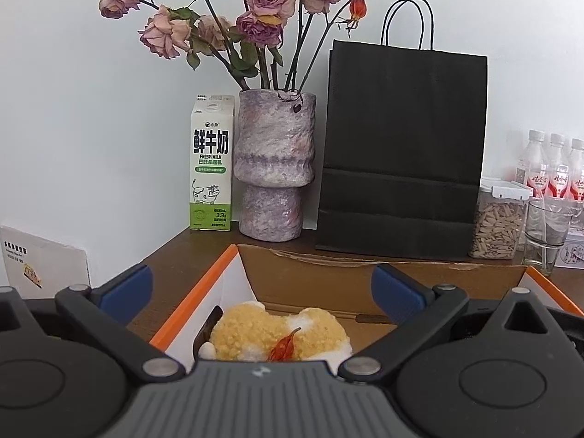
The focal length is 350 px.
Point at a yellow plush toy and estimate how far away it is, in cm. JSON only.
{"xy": [248, 334], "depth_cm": 22.5}
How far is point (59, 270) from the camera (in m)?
0.843
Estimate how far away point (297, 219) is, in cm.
57.7
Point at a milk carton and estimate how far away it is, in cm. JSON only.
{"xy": [213, 115], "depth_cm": 56.6}
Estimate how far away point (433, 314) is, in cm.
7.8
